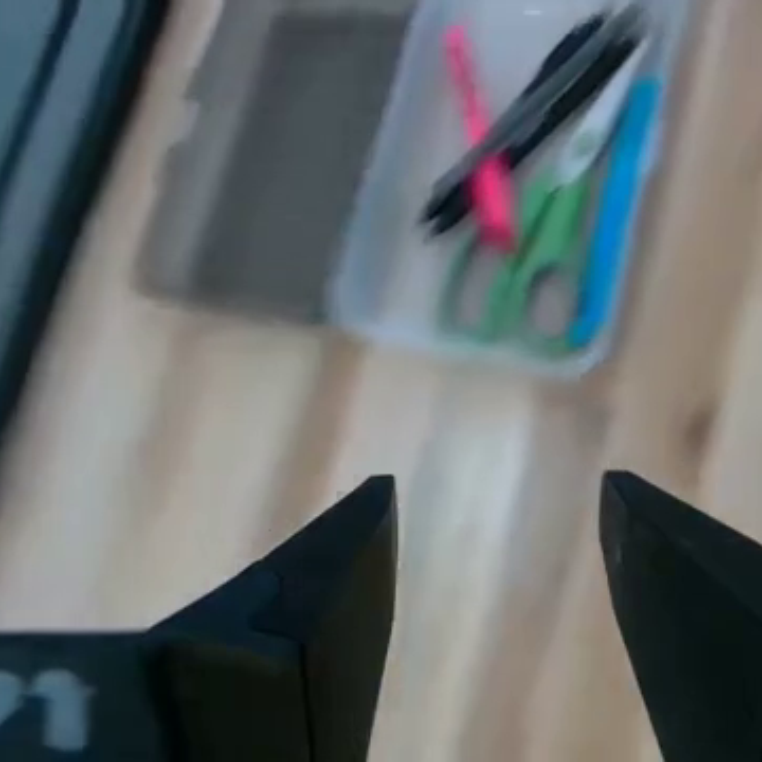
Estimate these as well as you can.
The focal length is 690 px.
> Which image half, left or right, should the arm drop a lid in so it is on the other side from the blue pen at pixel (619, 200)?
left
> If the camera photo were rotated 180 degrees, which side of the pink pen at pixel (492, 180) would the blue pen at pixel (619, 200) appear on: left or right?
left
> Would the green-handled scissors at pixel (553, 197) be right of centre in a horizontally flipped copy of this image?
no
